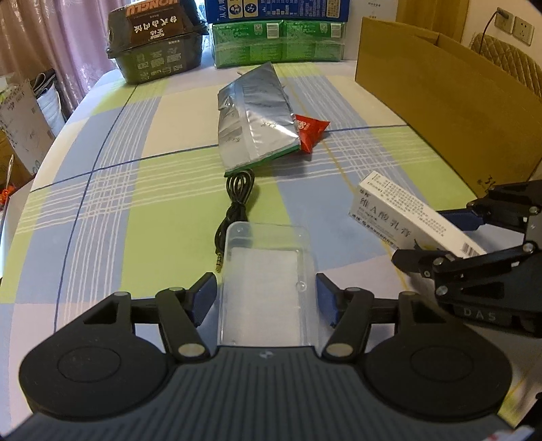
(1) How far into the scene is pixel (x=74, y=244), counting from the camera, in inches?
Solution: 7.7 in
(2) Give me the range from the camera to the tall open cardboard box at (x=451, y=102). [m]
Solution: 0.217 m
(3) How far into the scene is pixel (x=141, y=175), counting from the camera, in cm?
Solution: 25.1 cm
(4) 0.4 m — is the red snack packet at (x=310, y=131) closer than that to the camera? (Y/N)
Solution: Y
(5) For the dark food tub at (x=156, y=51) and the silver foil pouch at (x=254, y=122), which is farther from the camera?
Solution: the dark food tub
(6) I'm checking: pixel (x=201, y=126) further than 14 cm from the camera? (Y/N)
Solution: Y
